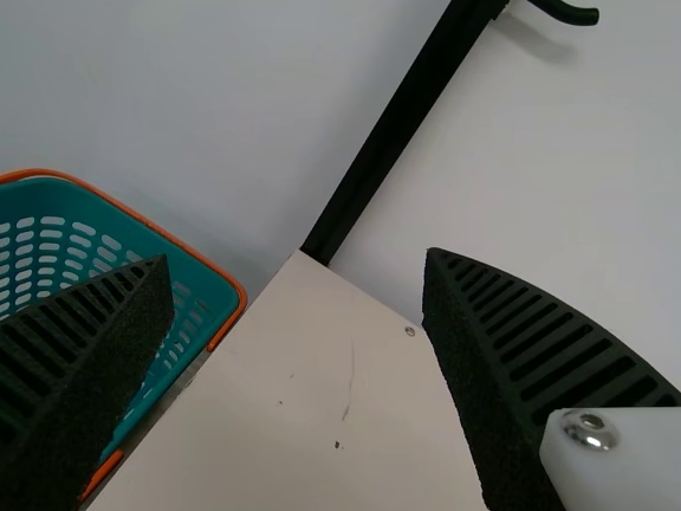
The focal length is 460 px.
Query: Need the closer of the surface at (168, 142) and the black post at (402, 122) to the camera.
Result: the black post at (402, 122)
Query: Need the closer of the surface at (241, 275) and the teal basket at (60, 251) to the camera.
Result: the teal basket at (60, 251)
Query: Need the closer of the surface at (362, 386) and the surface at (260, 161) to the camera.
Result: the surface at (362, 386)
